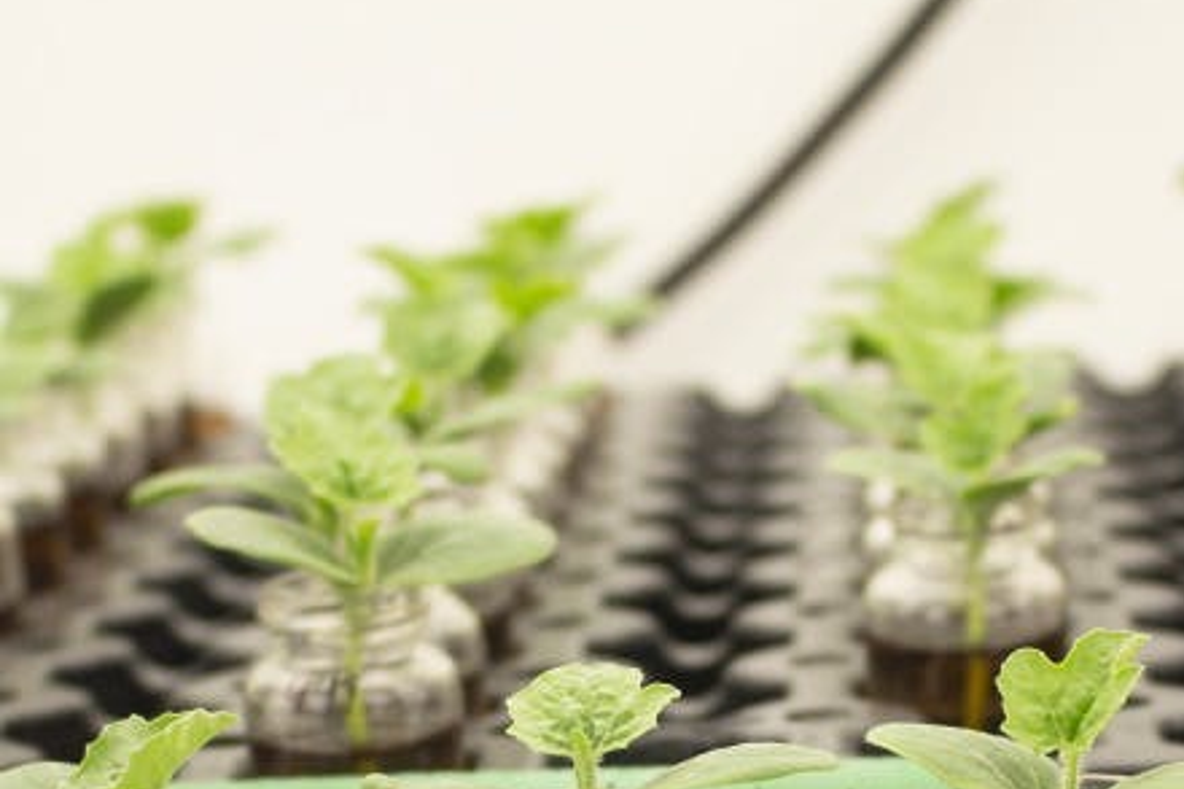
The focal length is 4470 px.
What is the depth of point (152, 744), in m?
0.775
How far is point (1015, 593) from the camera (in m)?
0.992
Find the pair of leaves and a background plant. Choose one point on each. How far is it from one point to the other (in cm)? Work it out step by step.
Pair of leaves: at (593, 736), depth ≈ 78.3 cm
Background plant: at (353, 499), depth ≈ 89.9 cm
Difference in the image plane ≈ 7.4 cm
Depth difference = 89.9 - 78.3 = 11.6 cm
Distance = √(difference in the image plane² + depth difference²) = √(7.4² + 11.6²) = 13.8 cm
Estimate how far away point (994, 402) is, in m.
0.965
